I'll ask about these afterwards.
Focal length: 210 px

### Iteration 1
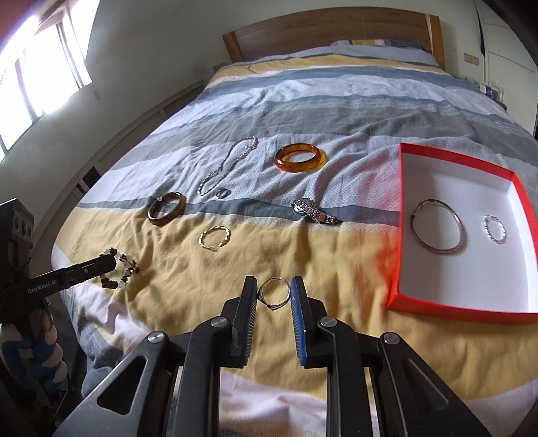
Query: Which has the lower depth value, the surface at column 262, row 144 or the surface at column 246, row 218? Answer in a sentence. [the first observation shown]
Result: Comparing the surface at column 262, row 144 and the surface at column 246, row 218, the smaller distance from the camera belongs to the surface at column 246, row 218.

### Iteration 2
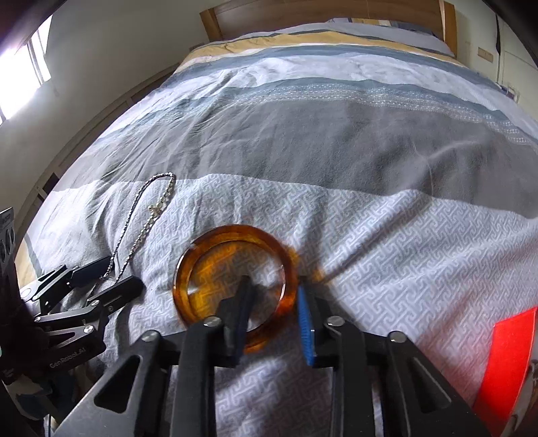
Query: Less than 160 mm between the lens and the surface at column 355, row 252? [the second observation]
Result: Yep

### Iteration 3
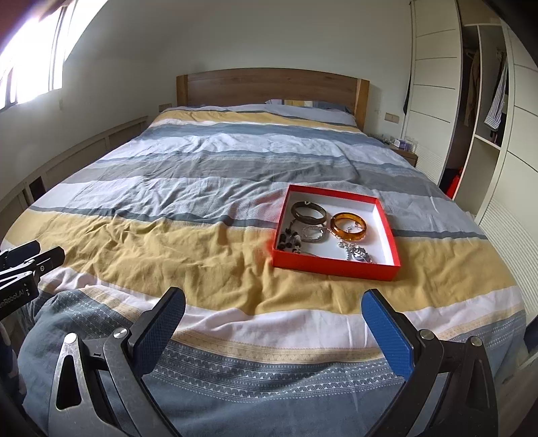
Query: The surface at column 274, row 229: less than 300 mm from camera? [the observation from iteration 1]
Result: Yep
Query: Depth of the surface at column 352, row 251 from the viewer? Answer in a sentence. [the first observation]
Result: The surface at column 352, row 251 is at a depth of 191 mm.
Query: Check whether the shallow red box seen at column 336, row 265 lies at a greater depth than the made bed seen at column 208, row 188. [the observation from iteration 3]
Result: Nope
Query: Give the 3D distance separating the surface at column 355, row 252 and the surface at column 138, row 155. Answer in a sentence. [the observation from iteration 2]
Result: The actual distance between the surface at column 355, row 252 and the surface at column 138, row 155 is close to 321 mm.
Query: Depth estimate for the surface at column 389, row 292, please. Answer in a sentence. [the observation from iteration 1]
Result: The surface at column 389, row 292 lies at roughly 155 mm from the camera.
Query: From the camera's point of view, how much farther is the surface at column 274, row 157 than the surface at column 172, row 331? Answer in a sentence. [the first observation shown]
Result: From the camera, the surface at column 274, row 157 is more distant than the surface at column 172, row 331 by 154 mm.
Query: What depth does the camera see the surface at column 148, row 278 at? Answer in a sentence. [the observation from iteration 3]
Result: The surface at column 148, row 278 appears at a camera distance of 262 mm.
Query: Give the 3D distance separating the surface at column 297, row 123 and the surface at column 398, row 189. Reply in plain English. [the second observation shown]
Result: Straight-line distance, the surface at column 297, row 123 to the surface at column 398, row 189: 124 mm.
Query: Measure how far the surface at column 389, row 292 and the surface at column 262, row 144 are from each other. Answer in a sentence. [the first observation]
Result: The surface at column 262, row 144 lies at a distance from the surface at column 389, row 292 of about 330 mm.
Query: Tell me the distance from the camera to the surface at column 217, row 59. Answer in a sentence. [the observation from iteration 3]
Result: The picture puts the surface at column 217, row 59 at a depth of 1443 mm.
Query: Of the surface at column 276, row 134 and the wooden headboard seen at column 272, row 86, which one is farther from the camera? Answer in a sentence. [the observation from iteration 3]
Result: Of the wooden headboard seen at column 272, row 86 and the surface at column 276, row 134, the one sitting further away is the wooden headboard seen at column 272, row 86.
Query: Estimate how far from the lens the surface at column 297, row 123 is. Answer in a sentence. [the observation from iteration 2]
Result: The range from the camera to the surface at column 297, row 123 is 193 mm.
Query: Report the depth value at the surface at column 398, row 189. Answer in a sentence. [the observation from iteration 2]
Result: The scene depth at the surface at column 398, row 189 is 122 mm.
